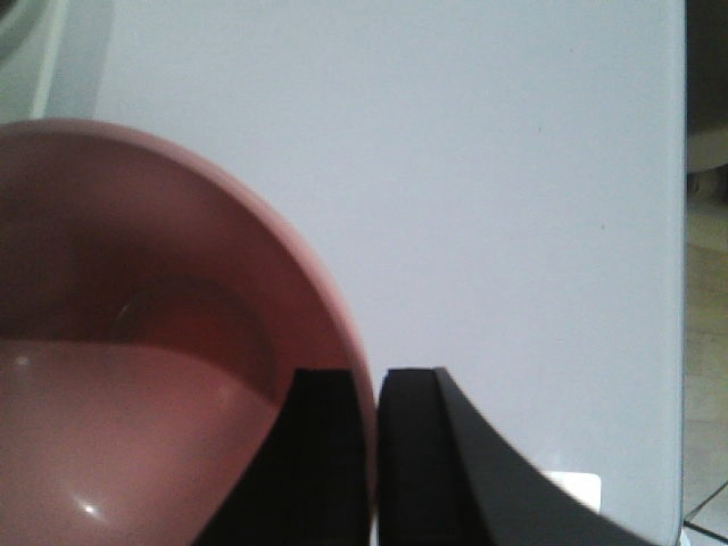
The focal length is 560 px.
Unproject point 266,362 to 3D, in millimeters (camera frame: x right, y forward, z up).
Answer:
(-28, 167, -30)

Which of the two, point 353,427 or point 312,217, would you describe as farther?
point 312,217

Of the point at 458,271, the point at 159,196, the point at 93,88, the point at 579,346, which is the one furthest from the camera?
the point at 579,346

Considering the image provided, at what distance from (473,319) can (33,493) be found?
0.323m

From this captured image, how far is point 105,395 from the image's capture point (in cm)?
16.7

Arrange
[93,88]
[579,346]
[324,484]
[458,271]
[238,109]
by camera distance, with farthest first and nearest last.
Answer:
1. [579,346]
2. [458,271]
3. [238,109]
4. [93,88]
5. [324,484]

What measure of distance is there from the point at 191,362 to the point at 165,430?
0.068 feet

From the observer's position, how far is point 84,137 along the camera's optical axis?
0.432 ft

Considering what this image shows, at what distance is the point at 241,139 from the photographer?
37.1 centimetres

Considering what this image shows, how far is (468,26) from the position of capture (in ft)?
1.489

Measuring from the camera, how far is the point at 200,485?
16.1 centimetres

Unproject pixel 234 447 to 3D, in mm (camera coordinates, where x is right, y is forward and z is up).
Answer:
(-37, 164, -55)

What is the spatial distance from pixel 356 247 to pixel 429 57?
16.4 cm

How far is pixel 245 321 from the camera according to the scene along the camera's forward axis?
16.8 cm

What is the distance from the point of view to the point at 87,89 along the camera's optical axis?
0.338m

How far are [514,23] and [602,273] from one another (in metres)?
0.223

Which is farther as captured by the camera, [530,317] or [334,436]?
[530,317]

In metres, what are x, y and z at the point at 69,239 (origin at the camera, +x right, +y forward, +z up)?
(-0.079, 0.152, 0.006)

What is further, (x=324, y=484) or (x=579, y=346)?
(x=579, y=346)

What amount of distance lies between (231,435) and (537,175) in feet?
1.216

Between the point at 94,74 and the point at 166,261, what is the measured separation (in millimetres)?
234

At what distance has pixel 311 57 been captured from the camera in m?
0.397

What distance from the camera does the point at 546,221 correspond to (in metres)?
0.462
